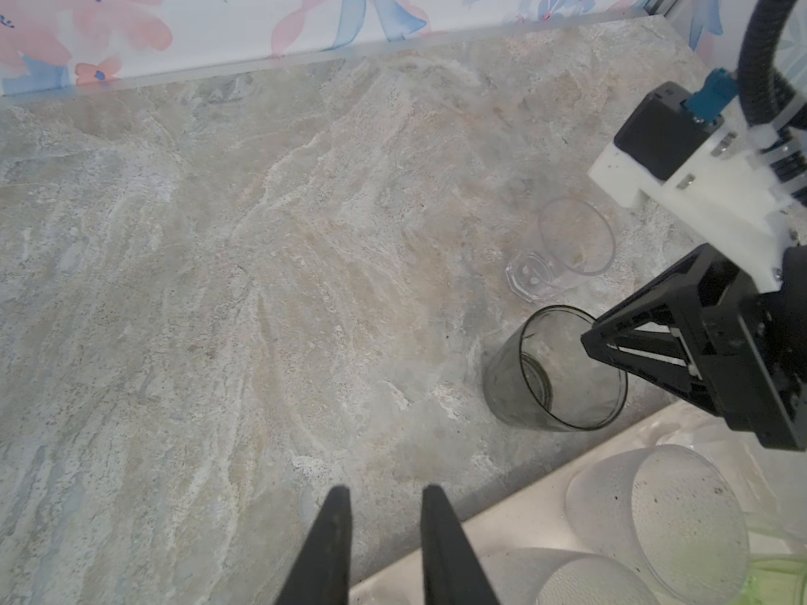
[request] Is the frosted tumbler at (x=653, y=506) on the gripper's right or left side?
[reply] right
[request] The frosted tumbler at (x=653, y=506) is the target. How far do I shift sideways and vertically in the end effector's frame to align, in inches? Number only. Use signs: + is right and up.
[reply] [5.8, -4.7]
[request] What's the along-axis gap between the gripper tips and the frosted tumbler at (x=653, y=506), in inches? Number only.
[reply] 3.3
